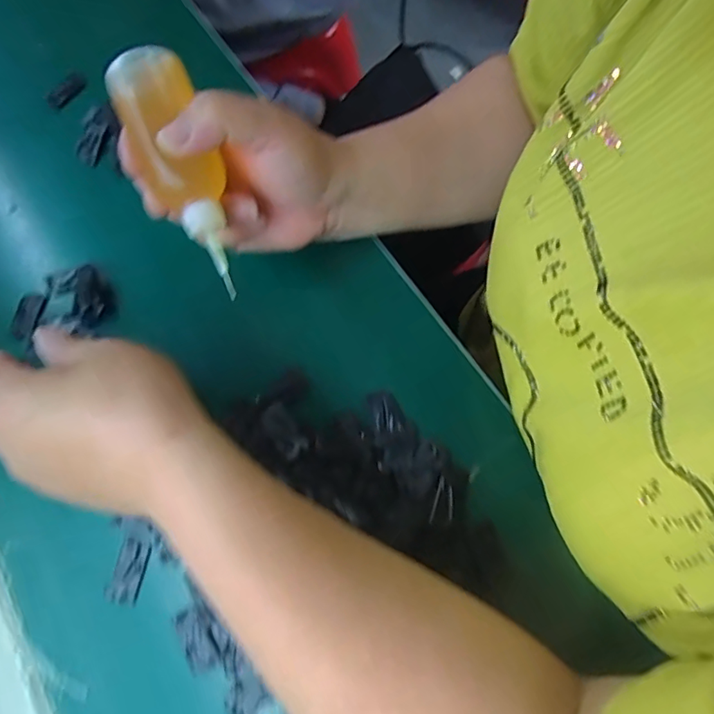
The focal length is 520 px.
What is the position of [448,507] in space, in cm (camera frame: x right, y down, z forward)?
(5.0, 8.3, 28.4)

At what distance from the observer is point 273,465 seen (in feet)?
0.970

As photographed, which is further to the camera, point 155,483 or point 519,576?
point 519,576

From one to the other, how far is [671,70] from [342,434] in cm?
22.7

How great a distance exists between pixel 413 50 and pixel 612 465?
68.9 cm

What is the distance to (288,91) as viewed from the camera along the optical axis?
80.8 cm

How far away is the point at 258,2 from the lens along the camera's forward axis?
24.76 inches

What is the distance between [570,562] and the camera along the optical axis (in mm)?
276

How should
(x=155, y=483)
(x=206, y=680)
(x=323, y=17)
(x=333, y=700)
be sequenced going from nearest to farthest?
(x=333, y=700), (x=155, y=483), (x=206, y=680), (x=323, y=17)

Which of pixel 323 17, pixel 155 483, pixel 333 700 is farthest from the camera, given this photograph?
pixel 323 17

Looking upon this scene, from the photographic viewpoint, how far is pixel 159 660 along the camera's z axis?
0.903 feet

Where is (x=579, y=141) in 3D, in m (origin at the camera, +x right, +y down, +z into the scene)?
(0.094, -0.091, 0.218)

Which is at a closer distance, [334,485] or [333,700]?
[333,700]

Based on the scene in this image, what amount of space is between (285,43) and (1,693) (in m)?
0.777

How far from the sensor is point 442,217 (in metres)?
0.350

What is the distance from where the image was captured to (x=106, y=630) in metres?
0.281

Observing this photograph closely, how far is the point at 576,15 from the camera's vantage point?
25.7 cm

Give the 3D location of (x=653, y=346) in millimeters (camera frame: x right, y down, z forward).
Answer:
(104, -4, 182)

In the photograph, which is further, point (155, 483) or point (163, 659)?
point (163, 659)

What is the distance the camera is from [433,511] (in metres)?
0.284

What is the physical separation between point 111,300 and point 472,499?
26.2 cm

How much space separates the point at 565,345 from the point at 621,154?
3.14 inches

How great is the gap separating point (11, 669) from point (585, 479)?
0.306 meters
